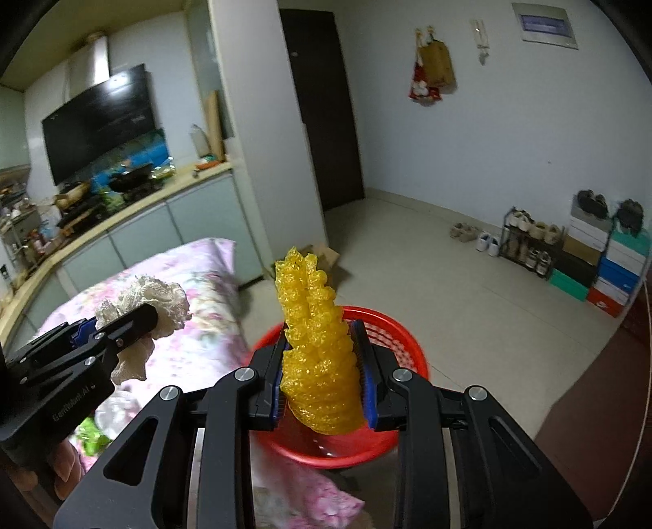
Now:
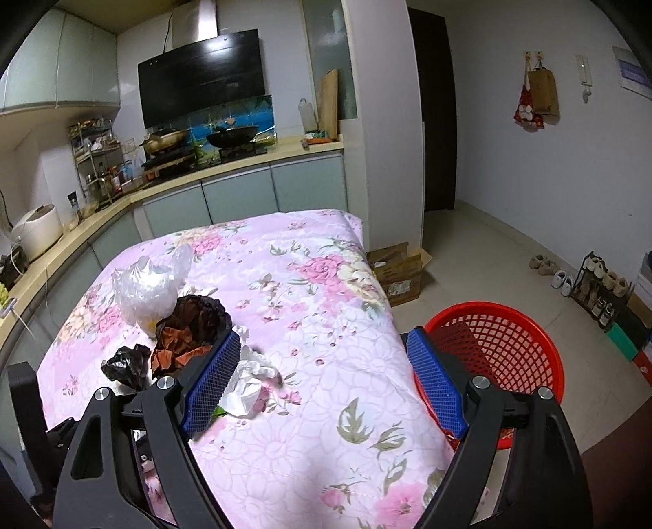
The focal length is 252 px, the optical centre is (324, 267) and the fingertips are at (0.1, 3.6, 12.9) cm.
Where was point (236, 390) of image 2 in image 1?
[113, 422]
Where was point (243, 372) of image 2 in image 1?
[114, 407]
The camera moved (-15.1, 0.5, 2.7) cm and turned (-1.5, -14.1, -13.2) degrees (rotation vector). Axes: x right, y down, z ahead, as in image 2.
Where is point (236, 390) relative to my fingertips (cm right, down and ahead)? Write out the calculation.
Same point in image 1: (113, 422)
Lens distortion: too large to triangulate
Depth ~ 21.2 cm
Right of the camera ~ -8.5 cm
Down from the camera ~ 12.0 cm
From the fingertips = (right, down, depth) - fingertips = (-8.5, 12.0, 21.2) - (0.1, 3.6, 12.9) = (-8.6, 8.4, 8.3) cm
Between the fingers? no
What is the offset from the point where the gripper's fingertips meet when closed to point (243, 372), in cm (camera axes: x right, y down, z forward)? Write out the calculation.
Same point in image 1: (114, 407)
Lens distortion: too large to triangulate
Depth ~ 21.9 cm
Right of the camera ~ -7.8 cm
Down from the camera ~ 10.3 cm
From the fingertips = (right, down, depth) - fingertips = (-7.8, 10.3, 21.9) - (0.1, 3.6, 12.9) = (-7.9, 6.7, 9.0) cm
Between the fingers? no
